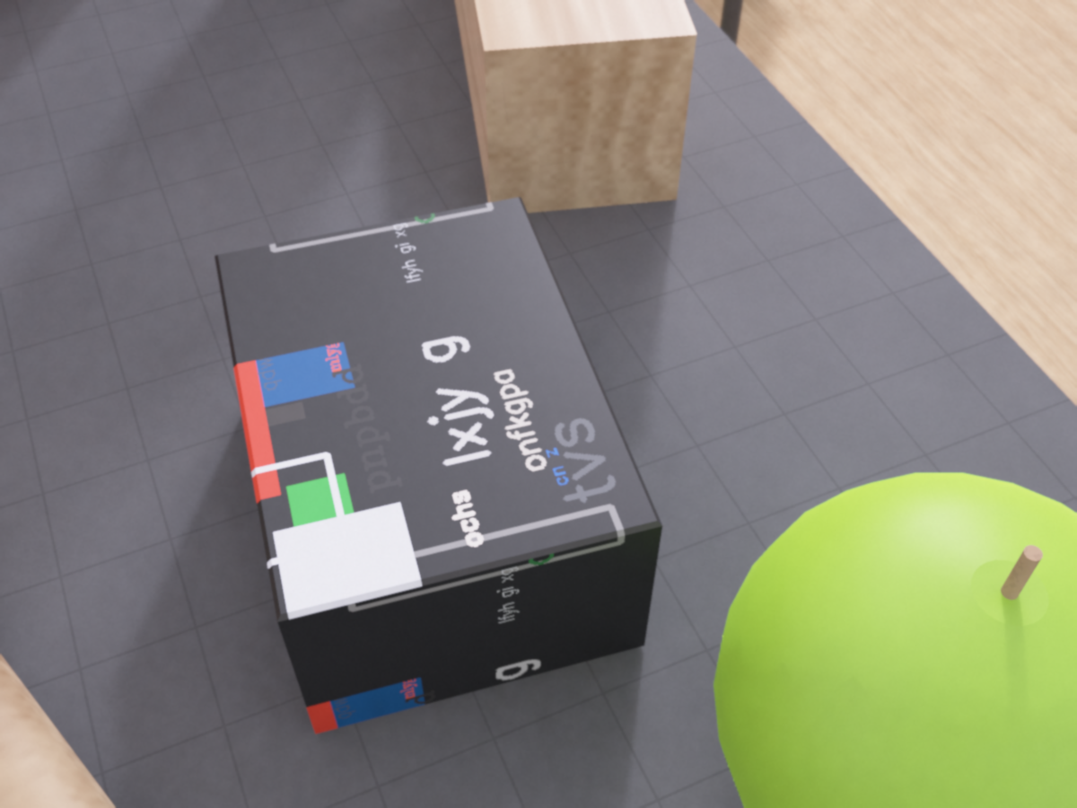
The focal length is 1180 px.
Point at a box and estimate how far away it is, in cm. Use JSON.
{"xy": [433, 462], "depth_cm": 20.9}
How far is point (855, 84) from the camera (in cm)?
190.8
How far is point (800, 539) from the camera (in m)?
0.186
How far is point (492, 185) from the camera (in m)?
0.308
